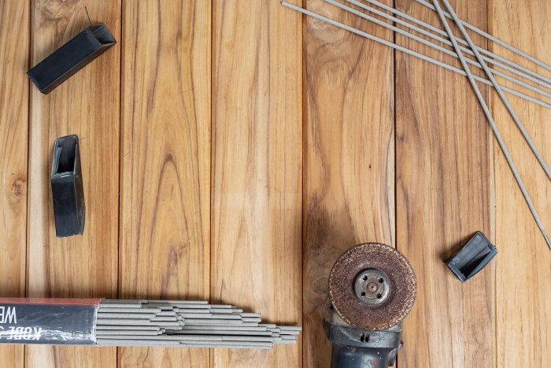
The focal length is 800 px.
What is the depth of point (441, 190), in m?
1.034
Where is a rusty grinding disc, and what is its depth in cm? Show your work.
Location: (372, 287)
Opposite edges: (347, 250), (397, 322)
Span in the image = √((397 - 347)² + (322 - 250)²) = 88 px
Physical span ≈ 10.0 cm
Distance from the camera = focal length × physical span / span in the image = 800 × 10.0 / 88 = 90.9 cm
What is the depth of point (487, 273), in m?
1.028
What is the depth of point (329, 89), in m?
1.037
